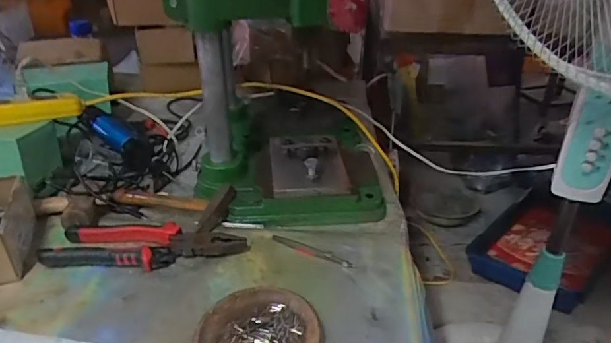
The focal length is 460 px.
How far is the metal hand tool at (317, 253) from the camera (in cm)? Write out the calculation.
Edges: (272, 237), (353, 264)
Actual span across the view ≈ 10.0 cm
Span in pixels = √((353 - 272)² + (264 - 237)²) = 85 px
Distance = focal length · actual span / span in pixels = 460 · 10.0 / 85 = 54.1 cm
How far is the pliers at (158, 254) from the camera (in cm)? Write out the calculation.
Edges: (37, 251), (247, 242)
Actual span across the view ≈ 24.3 cm
Span in pixels = √((247 - 37)² + (251 - 242)²) = 210 px
Distance = focal length · actual span / span in pixels = 460 · 24.3 / 210 = 53.2 cm
